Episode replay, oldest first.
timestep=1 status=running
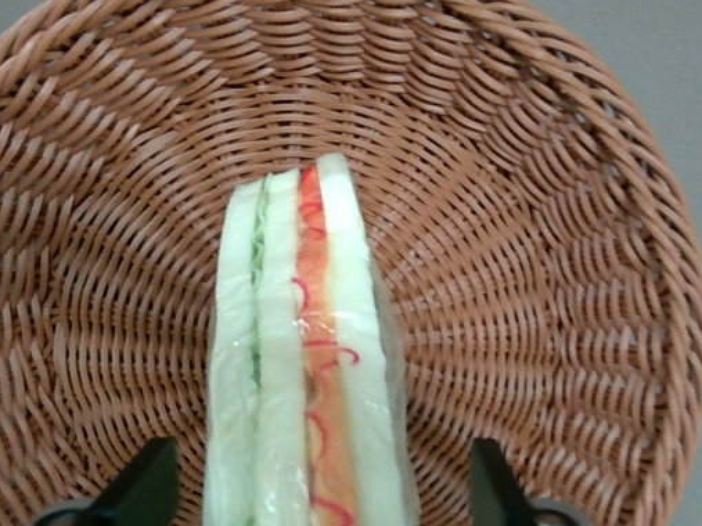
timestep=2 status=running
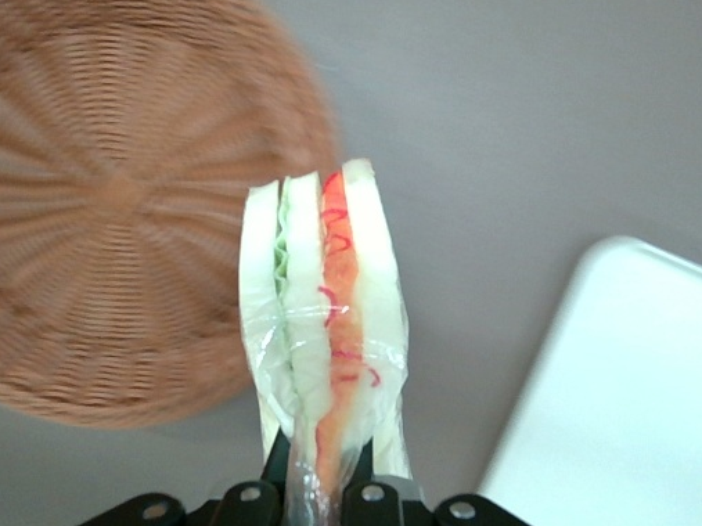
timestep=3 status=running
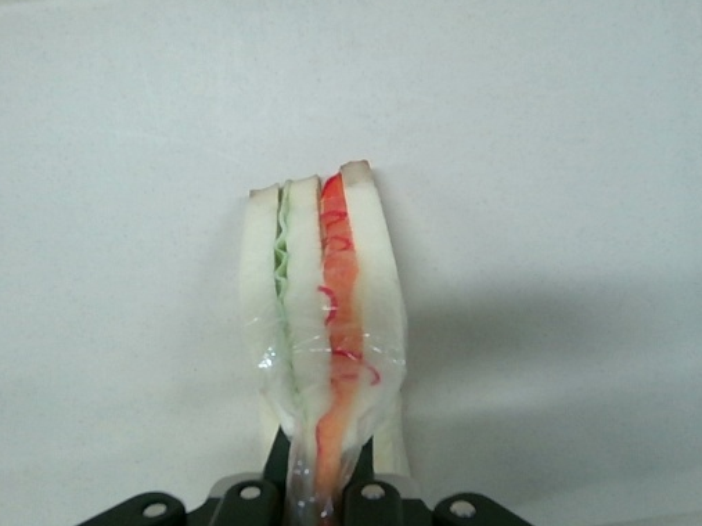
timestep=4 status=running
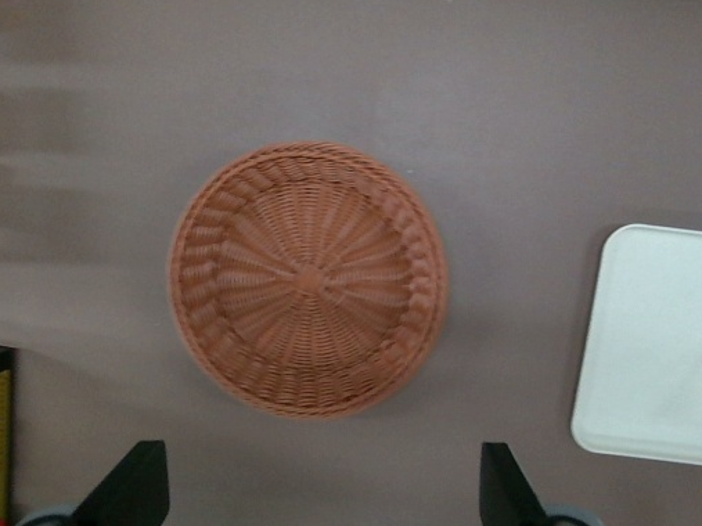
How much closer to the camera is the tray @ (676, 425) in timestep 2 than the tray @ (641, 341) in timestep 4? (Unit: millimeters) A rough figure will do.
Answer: 195 millimetres
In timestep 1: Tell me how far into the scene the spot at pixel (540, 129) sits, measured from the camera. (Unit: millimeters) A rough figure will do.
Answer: 198 millimetres
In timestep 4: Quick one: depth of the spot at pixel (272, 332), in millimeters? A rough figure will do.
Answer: 613 millimetres
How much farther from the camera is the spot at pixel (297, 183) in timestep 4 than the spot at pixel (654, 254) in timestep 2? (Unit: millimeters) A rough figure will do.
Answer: 208 millimetres
